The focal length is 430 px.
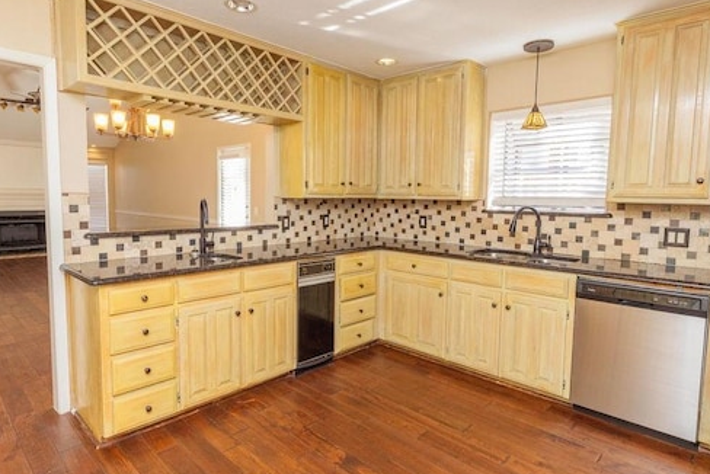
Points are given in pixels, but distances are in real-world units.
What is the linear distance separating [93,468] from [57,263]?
1.17m

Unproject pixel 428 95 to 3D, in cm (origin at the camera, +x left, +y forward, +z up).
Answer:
(-62, 375, 122)

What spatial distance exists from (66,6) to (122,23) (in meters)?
0.28

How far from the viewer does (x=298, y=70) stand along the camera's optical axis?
134 inches

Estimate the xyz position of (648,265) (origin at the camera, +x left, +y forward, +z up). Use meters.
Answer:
(-1.89, 2.89, -0.18)

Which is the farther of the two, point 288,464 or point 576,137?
point 576,137

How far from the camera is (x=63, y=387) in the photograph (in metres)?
2.55

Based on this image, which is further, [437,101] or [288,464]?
[437,101]

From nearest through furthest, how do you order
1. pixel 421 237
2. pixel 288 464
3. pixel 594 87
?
pixel 288 464, pixel 594 87, pixel 421 237

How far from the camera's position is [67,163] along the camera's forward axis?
2.47 metres

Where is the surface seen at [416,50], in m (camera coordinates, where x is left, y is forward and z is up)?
(-0.46, 3.28, 1.41)

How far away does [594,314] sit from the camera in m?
2.66

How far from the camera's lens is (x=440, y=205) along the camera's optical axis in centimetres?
401

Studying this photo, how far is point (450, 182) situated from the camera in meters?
3.62

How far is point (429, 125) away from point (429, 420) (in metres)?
2.35

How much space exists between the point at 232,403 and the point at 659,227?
301 centimetres

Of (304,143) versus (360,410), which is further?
(304,143)

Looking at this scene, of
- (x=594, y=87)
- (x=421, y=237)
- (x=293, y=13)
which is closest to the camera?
(x=293, y=13)

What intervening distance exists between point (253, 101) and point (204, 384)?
6.38 feet

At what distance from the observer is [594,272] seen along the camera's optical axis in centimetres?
266

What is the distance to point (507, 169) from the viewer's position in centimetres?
367

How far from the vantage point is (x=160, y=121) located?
195 inches

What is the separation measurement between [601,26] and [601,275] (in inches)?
62.9
